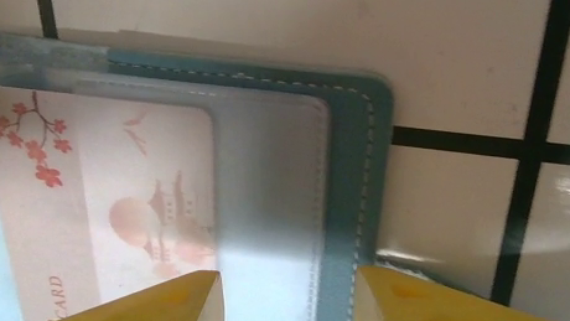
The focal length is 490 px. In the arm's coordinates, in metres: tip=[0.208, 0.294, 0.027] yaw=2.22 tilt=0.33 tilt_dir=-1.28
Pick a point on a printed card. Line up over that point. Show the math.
Printed card: pixel (105, 180)
Where the gripper would land: (308, 248)
Gap right in the image: about -0.048 m
Gap up in the image: about 0.011 m
Image right, in the arm's axes = (cos(yaw), sin(yaw)) = (cos(2.22), sin(2.22)) = (-0.605, 0.797)
Image up, in the arm's axes = (-sin(yaw), cos(yaw)) = (-0.797, -0.605)
Move = gap right * image right + gap up * image up = -0.048 * (-0.605, 0.797) + 0.011 * (-0.797, -0.605) = (0.020, -0.045) m
New position = tip + move = (0.208, 0.294) + (0.020, -0.045) = (0.228, 0.249) m
Length of the move = sqrt(0.020^2 + (-0.045)^2) = 0.049 m
Lined up already (within 0.02 m)? 0.049 >= 0.02, so no
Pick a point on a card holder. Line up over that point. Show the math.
Card holder: pixel (300, 136)
Where the gripper would land: (308, 248)
Gap right in the image: about -0.001 m
Gap up in the image: about 0.026 m
Image right, in the arm's axes = (cos(yaw), sin(yaw)) = (cos(2.22), sin(2.22)) = (-0.605, 0.797)
Image up, in the arm's axes = (-sin(yaw), cos(yaw)) = (-0.797, -0.605)
Move = gap right * image right + gap up * image up = -0.001 * (-0.605, 0.797) + 0.026 * (-0.797, -0.605) = (-0.020, -0.017) m
New position = tip + move = (0.208, 0.294) + (-0.020, -0.017) = (0.188, 0.277) m
Length of the move = sqrt((-0.020)^2 + (-0.017)^2) = 0.026 m
Lined up already (within 0.02 m)? 0.026 >= 0.02, so no
